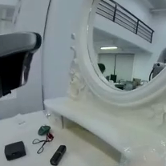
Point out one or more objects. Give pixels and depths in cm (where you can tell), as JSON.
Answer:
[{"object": "black lipstick", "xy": [57, 156], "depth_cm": 33.7}, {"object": "black compact", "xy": [14, 150]}]

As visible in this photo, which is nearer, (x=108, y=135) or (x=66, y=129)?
(x=108, y=135)

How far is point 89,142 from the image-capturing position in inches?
16.35

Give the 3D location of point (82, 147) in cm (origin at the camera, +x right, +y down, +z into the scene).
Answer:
(-1.6, 21.0, 39.3)

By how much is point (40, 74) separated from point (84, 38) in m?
0.787

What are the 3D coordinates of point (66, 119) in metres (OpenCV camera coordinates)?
(-0.077, 0.149, 0.541)

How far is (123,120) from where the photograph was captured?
37.6 cm

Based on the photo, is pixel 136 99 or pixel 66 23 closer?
pixel 136 99

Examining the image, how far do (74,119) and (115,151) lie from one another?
6.75 inches

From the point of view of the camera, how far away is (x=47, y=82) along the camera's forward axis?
3.766ft

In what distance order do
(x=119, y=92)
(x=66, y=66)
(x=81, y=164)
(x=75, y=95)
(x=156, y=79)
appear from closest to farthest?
(x=156, y=79) < (x=81, y=164) < (x=119, y=92) < (x=75, y=95) < (x=66, y=66)

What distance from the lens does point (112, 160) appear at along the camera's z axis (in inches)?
12.00

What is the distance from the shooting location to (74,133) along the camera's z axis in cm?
48.7

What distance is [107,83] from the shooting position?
1.569 feet

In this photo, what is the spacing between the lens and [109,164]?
290 millimetres

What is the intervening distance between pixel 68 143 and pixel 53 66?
0.690m

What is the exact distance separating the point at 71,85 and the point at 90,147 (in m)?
0.336

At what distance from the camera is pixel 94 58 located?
1.834 ft
